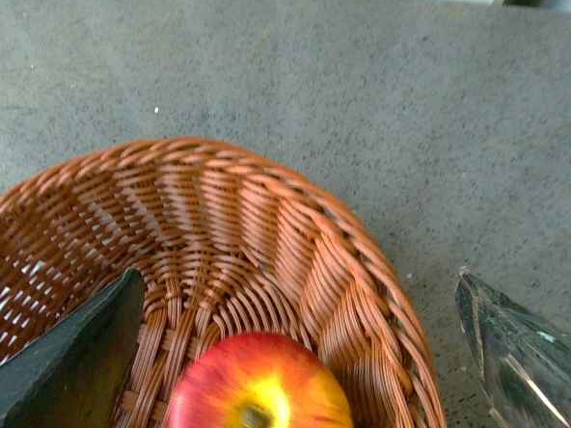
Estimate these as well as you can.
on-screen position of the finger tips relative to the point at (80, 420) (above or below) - Above.
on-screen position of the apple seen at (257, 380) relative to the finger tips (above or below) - Below.
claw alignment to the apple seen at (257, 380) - Left 1.0 centimeters, down 5.2 centimeters.
